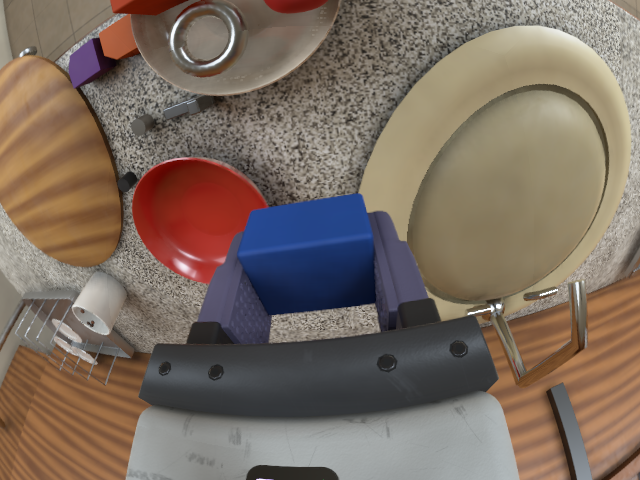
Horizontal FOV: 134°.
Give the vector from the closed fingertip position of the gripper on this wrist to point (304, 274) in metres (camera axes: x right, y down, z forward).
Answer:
(-0.004, 0.007, -0.029)

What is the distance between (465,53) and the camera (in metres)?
0.19

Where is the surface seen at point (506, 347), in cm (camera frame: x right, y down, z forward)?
(33.5, 19.3, 38.5)

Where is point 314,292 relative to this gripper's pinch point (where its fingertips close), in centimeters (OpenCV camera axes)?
(0.0, 1.5, -2.2)

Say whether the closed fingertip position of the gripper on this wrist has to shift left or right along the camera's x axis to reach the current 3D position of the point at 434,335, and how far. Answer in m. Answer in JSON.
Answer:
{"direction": "right", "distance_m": 0.030}

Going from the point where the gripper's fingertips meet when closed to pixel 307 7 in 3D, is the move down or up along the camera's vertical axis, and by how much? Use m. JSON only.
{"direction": "up", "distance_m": 0.157}

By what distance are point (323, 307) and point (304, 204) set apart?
4.5 centimetres

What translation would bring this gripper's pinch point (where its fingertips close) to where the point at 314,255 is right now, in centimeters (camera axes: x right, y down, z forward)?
(0.0, 0.0, -3.5)

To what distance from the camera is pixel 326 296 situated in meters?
0.11

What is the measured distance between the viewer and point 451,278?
0.38 meters

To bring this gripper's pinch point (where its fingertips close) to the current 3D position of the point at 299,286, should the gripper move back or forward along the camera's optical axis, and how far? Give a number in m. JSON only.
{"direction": "back", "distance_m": 0.024}

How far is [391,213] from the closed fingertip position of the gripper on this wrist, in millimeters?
203

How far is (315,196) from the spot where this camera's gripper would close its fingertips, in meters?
0.20

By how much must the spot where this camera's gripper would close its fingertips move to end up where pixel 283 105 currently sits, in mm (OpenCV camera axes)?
(-35, -141, 119)

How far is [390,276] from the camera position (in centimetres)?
8.7

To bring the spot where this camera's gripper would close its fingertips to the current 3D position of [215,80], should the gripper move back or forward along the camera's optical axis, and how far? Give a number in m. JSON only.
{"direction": "forward", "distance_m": 0.072}

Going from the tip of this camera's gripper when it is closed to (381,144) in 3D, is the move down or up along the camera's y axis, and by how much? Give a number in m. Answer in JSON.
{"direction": "up", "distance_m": 0.103}

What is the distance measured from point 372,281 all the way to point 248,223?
0.06 meters

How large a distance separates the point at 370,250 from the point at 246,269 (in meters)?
0.05

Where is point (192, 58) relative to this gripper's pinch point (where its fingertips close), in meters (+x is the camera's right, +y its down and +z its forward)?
(-0.097, -0.147, 0.032)
